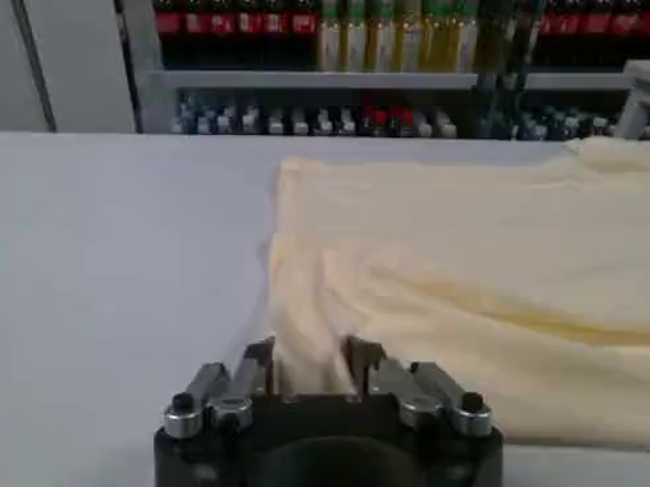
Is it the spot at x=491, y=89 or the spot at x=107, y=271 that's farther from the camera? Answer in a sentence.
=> It's the spot at x=491, y=89.
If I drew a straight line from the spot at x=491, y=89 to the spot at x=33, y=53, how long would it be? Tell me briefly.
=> About 1682 mm.
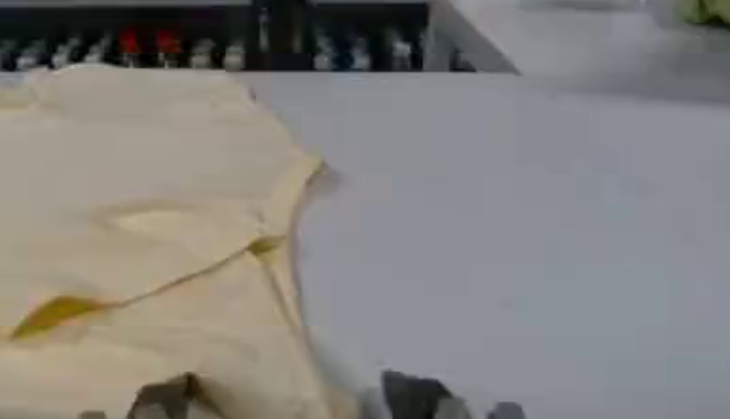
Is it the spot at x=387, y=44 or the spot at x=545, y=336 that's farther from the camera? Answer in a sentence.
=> It's the spot at x=387, y=44.
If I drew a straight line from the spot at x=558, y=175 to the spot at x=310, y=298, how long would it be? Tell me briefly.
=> About 203 mm.
